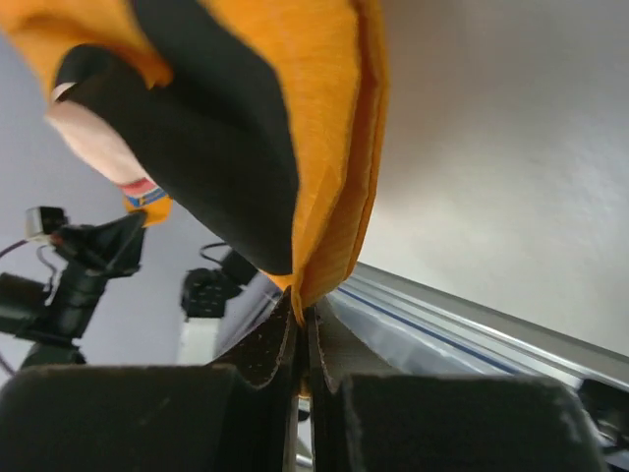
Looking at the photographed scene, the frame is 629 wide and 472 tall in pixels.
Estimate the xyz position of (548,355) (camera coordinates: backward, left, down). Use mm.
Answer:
(-210, -129, 64)

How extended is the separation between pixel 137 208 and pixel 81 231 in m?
0.09

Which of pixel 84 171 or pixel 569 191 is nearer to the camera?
pixel 569 191

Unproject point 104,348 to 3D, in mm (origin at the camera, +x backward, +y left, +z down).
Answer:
(-846, 465, 242)

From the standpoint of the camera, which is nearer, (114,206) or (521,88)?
(521,88)

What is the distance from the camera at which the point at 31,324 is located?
50.8 cm

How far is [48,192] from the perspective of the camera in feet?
2.44

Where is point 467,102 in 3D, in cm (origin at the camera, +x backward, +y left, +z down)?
(-9.7, -3.9, -3.5)

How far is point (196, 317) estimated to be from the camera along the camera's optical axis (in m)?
0.60

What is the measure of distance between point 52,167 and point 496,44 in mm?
860

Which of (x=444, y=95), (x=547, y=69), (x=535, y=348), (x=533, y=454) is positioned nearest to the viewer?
(x=533, y=454)

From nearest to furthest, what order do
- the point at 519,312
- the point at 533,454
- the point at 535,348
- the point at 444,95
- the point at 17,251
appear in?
1. the point at 533,454
2. the point at 444,95
3. the point at 519,312
4. the point at 535,348
5. the point at 17,251

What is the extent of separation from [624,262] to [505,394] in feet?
0.34

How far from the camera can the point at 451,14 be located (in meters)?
0.08

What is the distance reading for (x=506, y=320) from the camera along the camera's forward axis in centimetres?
21.0

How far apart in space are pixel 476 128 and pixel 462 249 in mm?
80

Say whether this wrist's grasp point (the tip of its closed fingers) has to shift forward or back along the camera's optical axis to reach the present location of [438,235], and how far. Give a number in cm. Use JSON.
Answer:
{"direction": "forward", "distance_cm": 2.6}

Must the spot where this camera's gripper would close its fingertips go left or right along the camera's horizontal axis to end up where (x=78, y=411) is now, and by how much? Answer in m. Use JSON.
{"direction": "left", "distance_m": 0.016}

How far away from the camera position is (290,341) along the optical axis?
9.0 centimetres

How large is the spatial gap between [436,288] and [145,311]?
2.627ft

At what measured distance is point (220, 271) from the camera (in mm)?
615

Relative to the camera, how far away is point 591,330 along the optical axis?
158mm

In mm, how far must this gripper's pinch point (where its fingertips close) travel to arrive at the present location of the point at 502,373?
221

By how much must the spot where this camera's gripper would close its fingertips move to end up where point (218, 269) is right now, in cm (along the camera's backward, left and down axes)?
(-47.1, 15.0, 2.9)

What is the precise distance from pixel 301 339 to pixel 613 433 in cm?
22.7

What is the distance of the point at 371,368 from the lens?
0.07 meters

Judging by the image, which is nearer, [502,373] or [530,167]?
[530,167]
